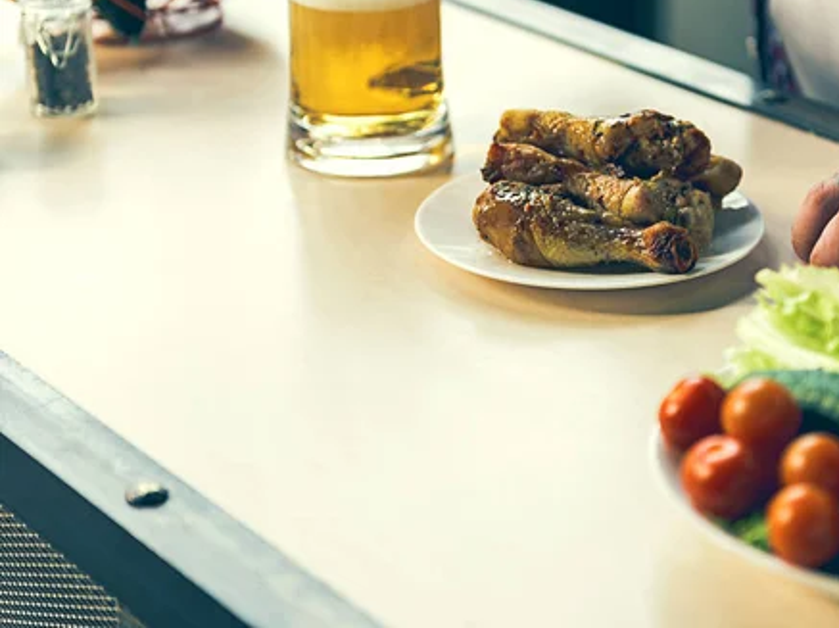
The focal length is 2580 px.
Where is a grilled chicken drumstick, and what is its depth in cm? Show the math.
Pixel: (607, 191)
Edges: (488, 156), (713, 219)
Size in pixels = √((713 − 488)² + (219 − 156)²) = 234 px
Real size ≈ 11.9 cm
Distance = focal length × real size ÷ size in pixels = 2580 × 11.9 ÷ 234 = 131.2 cm
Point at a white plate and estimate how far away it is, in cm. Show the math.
Pixel: (490, 264)
Edges: (417, 233), (747, 252)
Size in pixels = √((747 − 417)² + (252 − 233)²) = 331 px
Real size ≈ 17.3 cm
Distance = focal length × real size ÷ size in pixels = 2580 × 17.3 ÷ 331 = 134.8 cm
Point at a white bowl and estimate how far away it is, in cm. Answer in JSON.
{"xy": [809, 577], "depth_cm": 98.4}
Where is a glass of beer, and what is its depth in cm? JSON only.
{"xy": [365, 31], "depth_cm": 142.2}
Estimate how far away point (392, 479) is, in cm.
112.9
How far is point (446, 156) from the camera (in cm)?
148.5
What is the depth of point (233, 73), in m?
1.637
